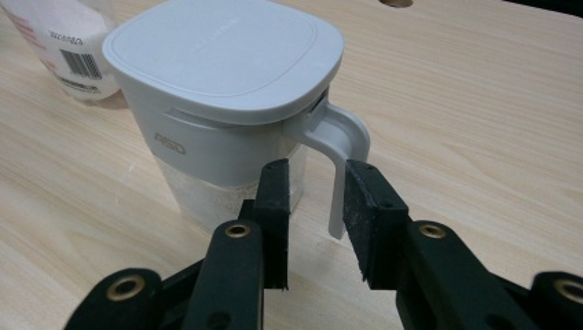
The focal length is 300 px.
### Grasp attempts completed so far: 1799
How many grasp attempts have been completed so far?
1799 grasp attempts

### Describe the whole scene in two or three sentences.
A grey container with a lid, a side handle and a see-through lower part stands on a pale wood-grain table. Behind it to the left is part of a whitish package or bottle with a barcode. The black fingers of a gripper reach in from the bottom of the view, close to the container's handle.

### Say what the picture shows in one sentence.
A black two-fingered gripper is positioned near the handle of a grey lidded container on a light wooden table.

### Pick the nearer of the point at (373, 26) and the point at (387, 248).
point at (387, 248)

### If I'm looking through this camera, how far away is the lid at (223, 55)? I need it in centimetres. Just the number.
11.7

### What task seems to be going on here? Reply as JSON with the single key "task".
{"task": "reaching for the handle of a grey lidded container with a gripper"}

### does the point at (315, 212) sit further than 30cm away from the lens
no

